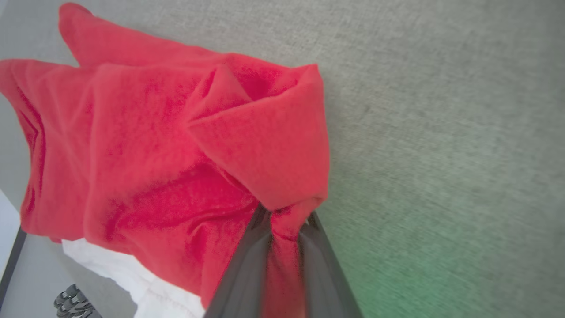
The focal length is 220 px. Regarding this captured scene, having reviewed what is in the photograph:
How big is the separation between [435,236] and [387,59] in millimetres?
84

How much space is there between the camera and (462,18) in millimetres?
99

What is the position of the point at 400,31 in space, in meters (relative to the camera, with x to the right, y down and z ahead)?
(0.059, -0.063, 0.106)

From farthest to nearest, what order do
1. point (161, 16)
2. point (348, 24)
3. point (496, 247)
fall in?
point (161, 16)
point (348, 24)
point (496, 247)

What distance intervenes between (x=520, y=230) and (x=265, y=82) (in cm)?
12.4

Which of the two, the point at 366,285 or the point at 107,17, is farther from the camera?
the point at 107,17

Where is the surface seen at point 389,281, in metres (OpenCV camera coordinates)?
(0.047, 0.054, 0.095)

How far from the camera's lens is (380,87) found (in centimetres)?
10.5

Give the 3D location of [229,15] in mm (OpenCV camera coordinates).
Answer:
(-34, -93, 140)

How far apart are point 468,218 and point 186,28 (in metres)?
0.195

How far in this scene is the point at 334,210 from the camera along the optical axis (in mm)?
104

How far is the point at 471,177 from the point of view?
0.293 ft

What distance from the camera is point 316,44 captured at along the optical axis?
0.118 m

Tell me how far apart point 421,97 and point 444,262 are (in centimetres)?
7.2

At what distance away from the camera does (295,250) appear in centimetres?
7.2

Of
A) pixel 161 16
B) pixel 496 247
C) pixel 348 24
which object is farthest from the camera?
pixel 161 16

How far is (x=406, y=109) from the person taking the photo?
100 millimetres

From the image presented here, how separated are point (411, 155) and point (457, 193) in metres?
0.024

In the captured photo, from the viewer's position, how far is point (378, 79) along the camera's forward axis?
106 mm

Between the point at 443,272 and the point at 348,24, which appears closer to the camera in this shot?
the point at 443,272

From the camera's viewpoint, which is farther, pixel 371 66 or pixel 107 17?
pixel 107 17

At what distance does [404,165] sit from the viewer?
0.097 m

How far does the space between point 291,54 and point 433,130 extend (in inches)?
3.18
